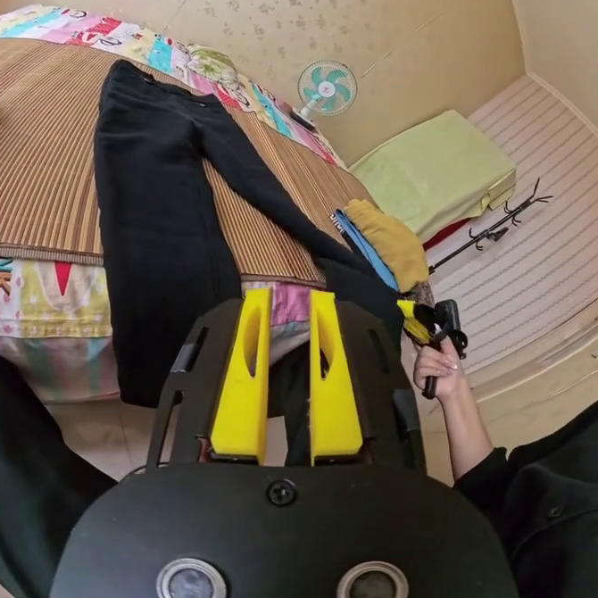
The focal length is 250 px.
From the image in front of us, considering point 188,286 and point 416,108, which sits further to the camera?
point 416,108

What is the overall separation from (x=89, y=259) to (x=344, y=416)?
0.298 metres

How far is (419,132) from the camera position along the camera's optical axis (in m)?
1.880

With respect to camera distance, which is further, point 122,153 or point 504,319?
point 504,319

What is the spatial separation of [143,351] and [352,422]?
26.2 cm

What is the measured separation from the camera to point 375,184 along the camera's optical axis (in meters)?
2.115

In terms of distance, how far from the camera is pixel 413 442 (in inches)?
2.45

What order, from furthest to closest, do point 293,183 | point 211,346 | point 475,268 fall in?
point 475,268, point 293,183, point 211,346

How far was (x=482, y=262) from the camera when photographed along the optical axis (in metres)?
1.932

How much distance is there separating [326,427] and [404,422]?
0.080 feet

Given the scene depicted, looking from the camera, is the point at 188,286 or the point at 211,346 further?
the point at 188,286

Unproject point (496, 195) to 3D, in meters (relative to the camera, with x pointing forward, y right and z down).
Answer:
(1.686, 1.714, -0.892)

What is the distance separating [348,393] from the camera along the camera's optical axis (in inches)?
2.99

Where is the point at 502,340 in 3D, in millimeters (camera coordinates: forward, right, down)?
(1791, 1788, 365)

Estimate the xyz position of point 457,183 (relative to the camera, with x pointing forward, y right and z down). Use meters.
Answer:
(1.702, 1.294, -0.935)

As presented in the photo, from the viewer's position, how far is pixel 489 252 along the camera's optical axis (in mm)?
1886

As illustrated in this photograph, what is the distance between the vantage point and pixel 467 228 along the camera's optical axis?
1.961 metres

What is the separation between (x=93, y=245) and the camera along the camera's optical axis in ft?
0.749

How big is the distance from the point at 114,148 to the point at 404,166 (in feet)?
7.438

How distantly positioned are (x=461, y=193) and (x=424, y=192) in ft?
1.037

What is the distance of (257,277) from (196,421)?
0.334 m

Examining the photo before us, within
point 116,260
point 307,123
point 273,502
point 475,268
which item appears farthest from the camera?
point 475,268

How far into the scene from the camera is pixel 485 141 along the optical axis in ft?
5.154
